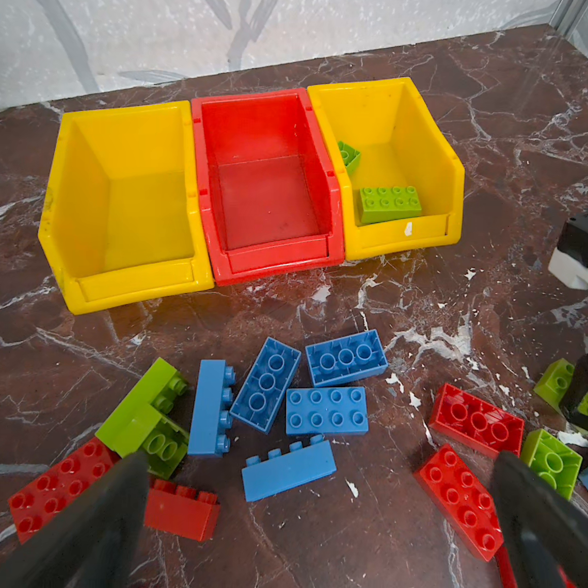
Were the yellow container at (x=122, y=227) exchanged with an item placed at the very middle of the picture, in which direction, left or right, would the item be carried?
=> left
Would a person facing the camera see the green lego at (x=552, y=460) to the right of the lime green brick at (x=356, y=156)?
=> no
With image x growing to the right, if the target is the lime green brick at (x=356, y=156) and the gripper is at the green lego at (x=552, y=460), is the error (target x minus gripper x) negative or positive?
=> negative
Advising a photographer using on-camera flash on two matching objects: which risks being overexposed, the green lego at (x=552, y=460) or the lime green brick at (x=356, y=156)?
=> the green lego
